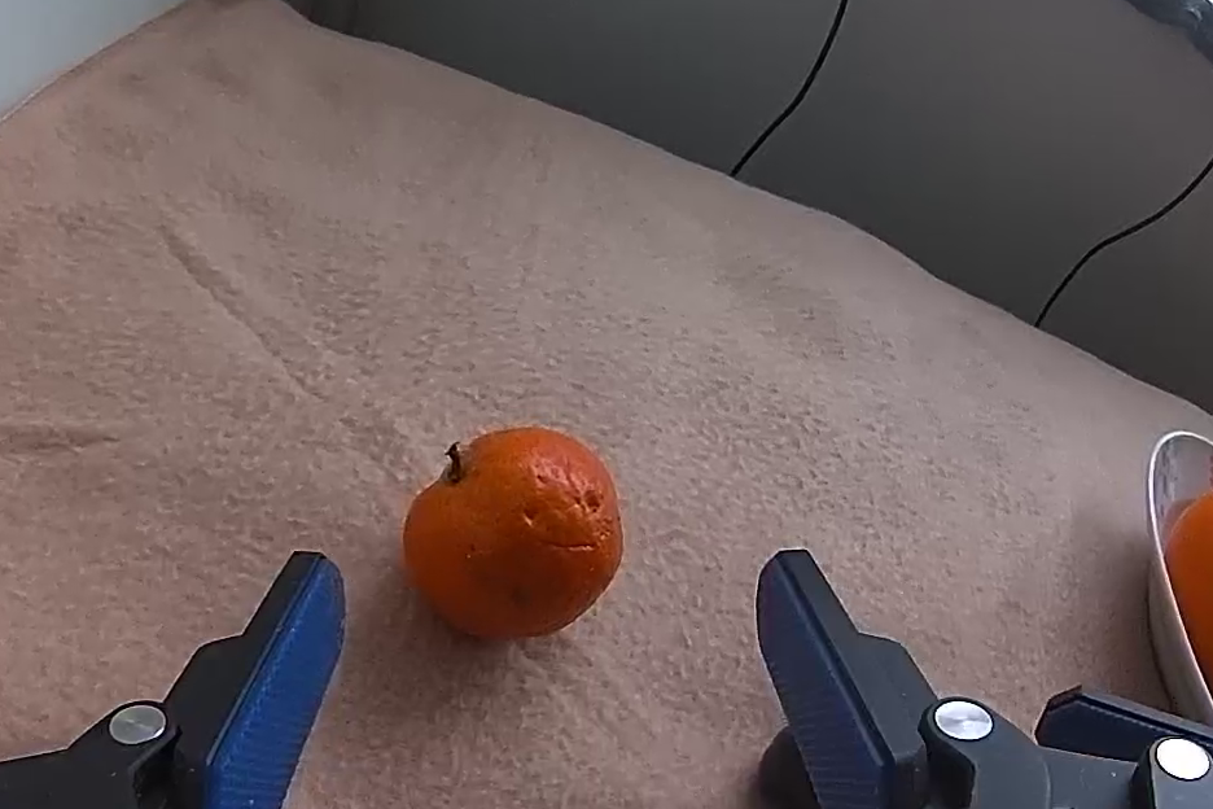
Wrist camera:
Query: Quick check: width of the small orange mandarin located at (515, 547)?
[1] 25 mm
[2] 63 mm
[3] 100 mm
[4] 39 mm
Result: [4] 39 mm
Query: whats closer to the camera the pink blanket located at (182, 327) or the small orange mandarin located at (515, 547)
[1] the pink blanket
[2] the small orange mandarin
Result: [2] the small orange mandarin
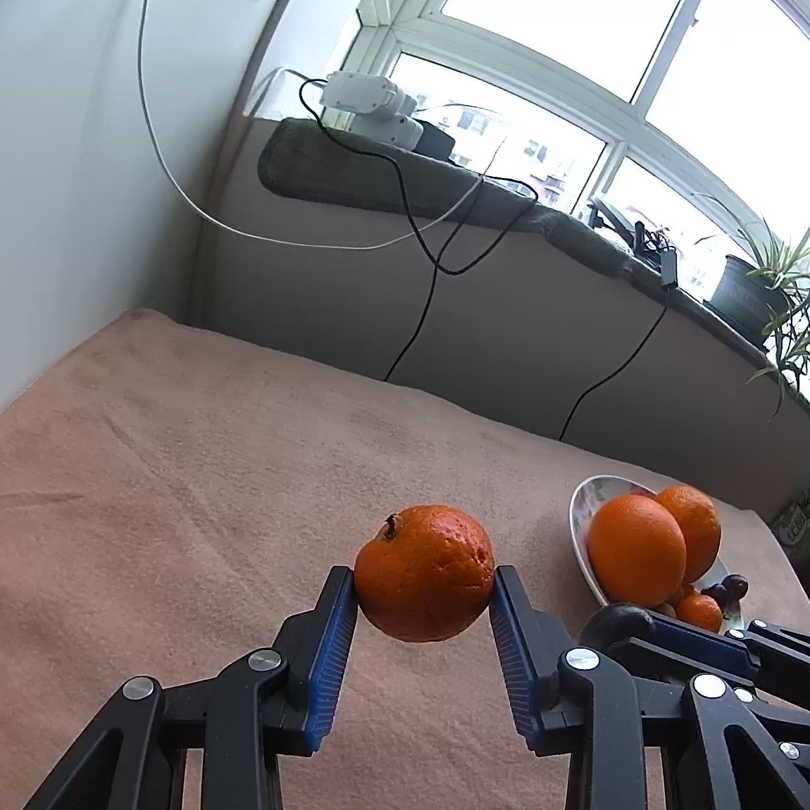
Query: Quick check: width of the tangerine located at (423, 570)?
[1] 79 mm
[2] 38 mm
[3] 18 mm
Result: [2] 38 mm
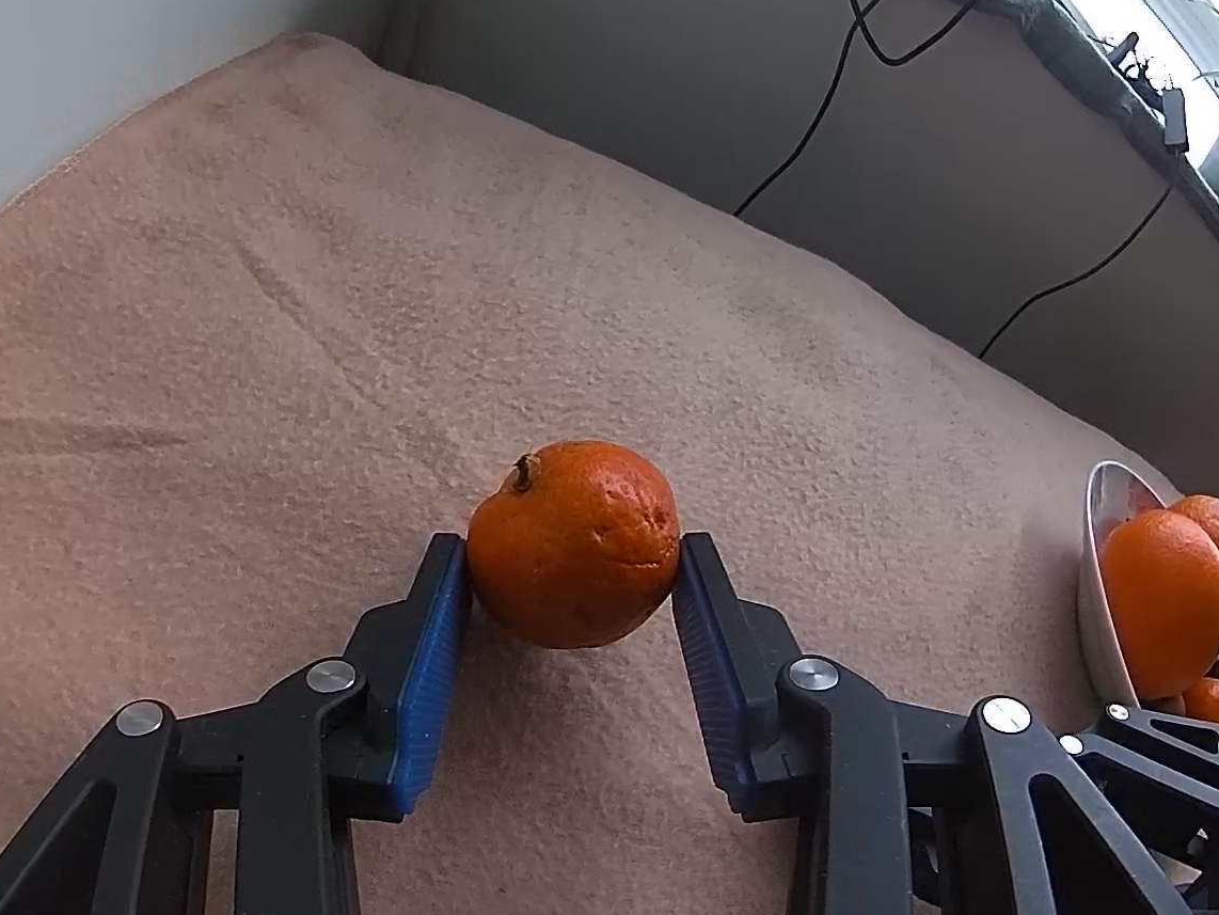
Query: Quick check: width of the mandarin located at (575, 559)?
[1] 9 mm
[2] 38 mm
[3] 18 mm
[4] 80 mm
Result: [2] 38 mm
